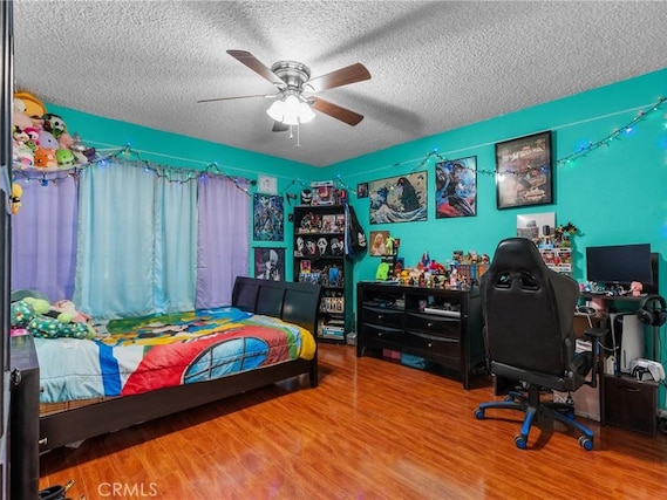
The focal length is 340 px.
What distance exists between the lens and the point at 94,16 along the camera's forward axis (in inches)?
80.9

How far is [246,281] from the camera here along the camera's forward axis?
425 centimetres

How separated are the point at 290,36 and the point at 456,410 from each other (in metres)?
2.88

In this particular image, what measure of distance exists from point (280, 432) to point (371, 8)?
268 cm

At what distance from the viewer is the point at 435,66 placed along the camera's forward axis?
249 cm

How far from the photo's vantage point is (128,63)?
255 cm

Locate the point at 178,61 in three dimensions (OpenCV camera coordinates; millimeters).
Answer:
(-1100, -1348, 2496)

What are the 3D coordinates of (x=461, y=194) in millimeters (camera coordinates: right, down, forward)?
(1406, -605, 3699)

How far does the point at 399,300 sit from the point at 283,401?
168 centimetres

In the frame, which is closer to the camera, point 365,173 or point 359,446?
point 359,446

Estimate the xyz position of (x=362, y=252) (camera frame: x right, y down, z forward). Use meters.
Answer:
(0.42, 0.03, 4.78)

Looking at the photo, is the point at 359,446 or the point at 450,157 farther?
the point at 450,157

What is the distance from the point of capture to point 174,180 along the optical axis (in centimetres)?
394

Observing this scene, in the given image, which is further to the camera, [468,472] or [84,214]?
[84,214]

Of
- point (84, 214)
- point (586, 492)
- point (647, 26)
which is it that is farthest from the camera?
point (84, 214)

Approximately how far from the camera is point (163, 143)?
3919mm

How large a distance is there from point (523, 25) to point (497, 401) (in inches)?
106

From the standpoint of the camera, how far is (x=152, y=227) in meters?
3.82

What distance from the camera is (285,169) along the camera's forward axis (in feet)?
16.4

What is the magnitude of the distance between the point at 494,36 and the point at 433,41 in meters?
0.38

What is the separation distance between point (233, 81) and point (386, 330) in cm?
281

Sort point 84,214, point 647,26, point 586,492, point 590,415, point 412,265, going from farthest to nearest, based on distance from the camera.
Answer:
point 412,265 → point 84,214 → point 590,415 → point 647,26 → point 586,492

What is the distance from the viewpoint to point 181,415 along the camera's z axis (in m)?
2.62
